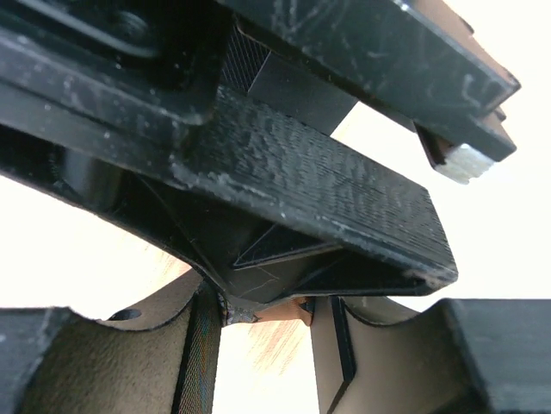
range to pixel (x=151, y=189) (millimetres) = 66
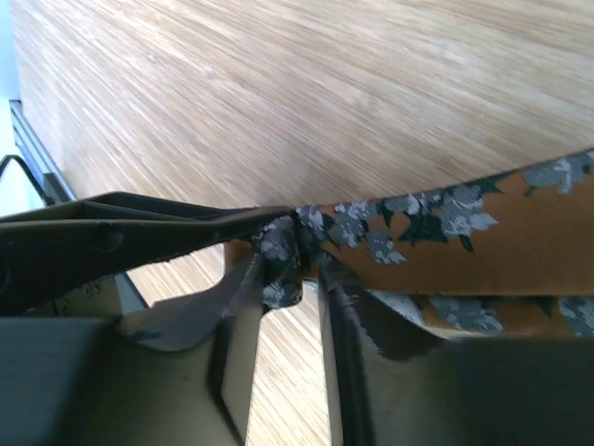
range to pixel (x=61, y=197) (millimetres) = 464
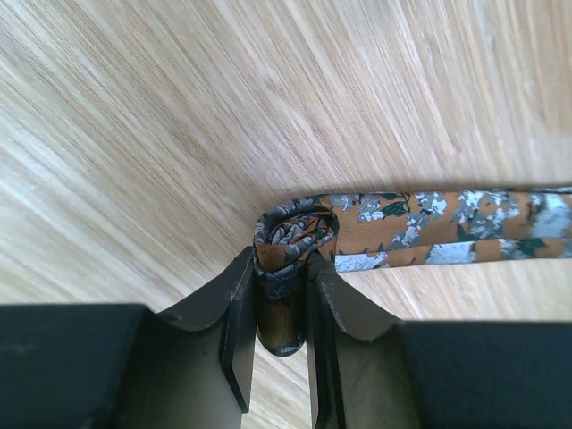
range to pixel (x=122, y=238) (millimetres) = 138
